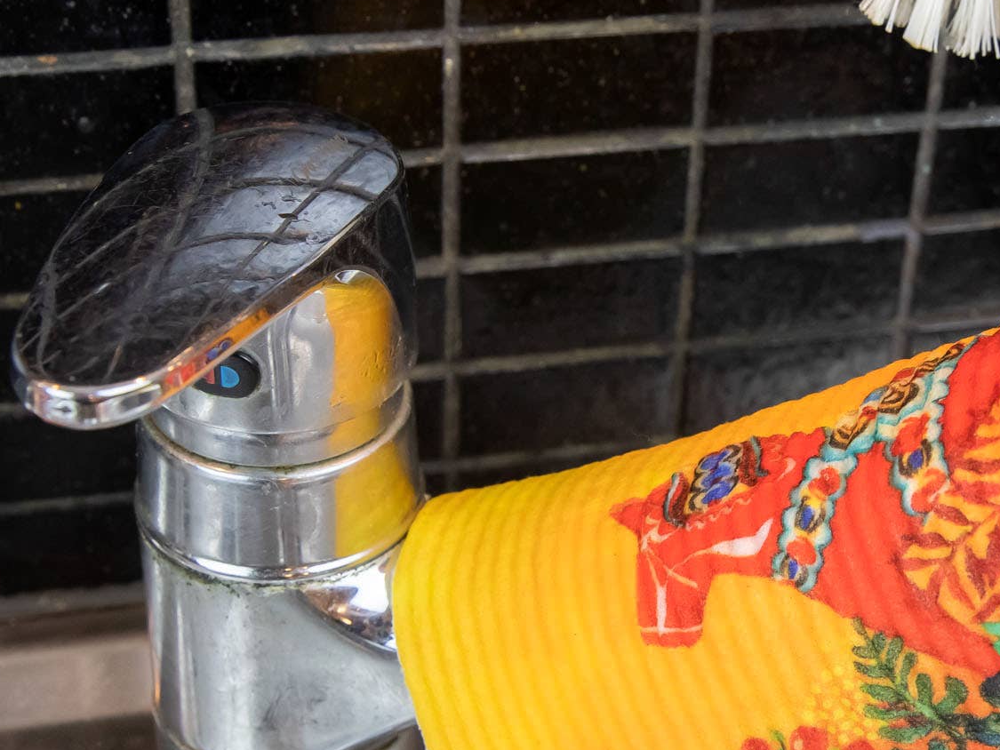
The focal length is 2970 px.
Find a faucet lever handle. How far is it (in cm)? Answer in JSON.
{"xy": [212, 260], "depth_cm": 51.2}
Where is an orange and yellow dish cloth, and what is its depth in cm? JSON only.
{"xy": [984, 628], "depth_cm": 55.1}
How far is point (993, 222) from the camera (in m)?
0.676
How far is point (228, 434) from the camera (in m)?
0.541
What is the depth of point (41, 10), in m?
0.576
